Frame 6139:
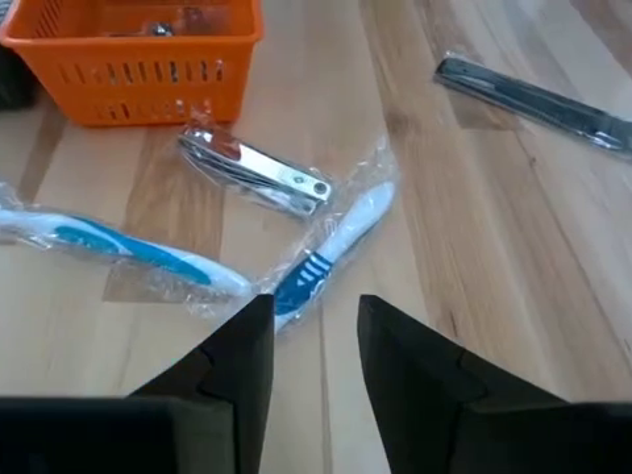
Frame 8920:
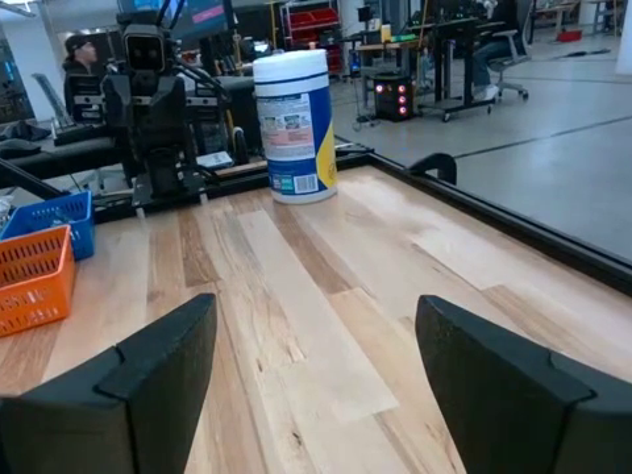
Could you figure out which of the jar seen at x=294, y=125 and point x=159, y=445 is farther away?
jar seen at x=294, y=125
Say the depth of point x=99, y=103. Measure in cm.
51.4
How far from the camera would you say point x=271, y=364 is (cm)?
33.4
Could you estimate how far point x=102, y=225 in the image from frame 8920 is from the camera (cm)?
66.6
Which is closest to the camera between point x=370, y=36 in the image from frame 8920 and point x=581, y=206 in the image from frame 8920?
point x=581, y=206 in the image from frame 8920
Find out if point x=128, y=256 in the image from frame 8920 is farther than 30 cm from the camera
yes
